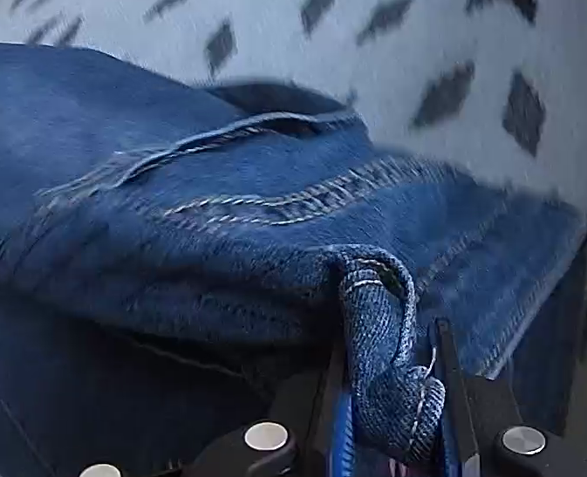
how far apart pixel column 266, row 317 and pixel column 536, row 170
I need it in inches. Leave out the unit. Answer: 8.9
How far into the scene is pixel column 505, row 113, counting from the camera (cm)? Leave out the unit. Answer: 31.7
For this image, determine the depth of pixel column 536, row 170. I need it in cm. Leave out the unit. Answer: 29.0
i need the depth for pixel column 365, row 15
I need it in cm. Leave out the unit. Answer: 40.0
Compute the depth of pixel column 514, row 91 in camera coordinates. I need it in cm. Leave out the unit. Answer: 32.5
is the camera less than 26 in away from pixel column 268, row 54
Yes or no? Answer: yes
